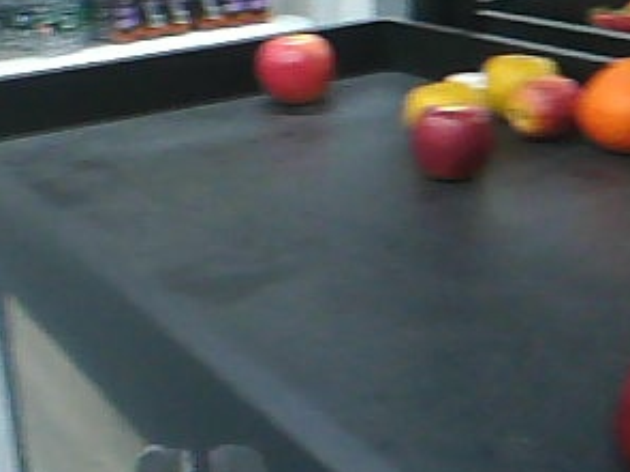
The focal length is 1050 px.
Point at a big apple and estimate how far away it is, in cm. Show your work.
Location: (295, 63)
Edges: (255, 68), (334, 68)
Size in the image = 334 - 255 = 79 px
Real size ~ 10.0 cm
Distance from the camera = focal length * real size / size in the image = 1050 * 10.0 / 79 = 132.9 cm
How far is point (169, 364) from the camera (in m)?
0.651
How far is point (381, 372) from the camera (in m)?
0.707
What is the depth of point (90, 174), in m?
1.143
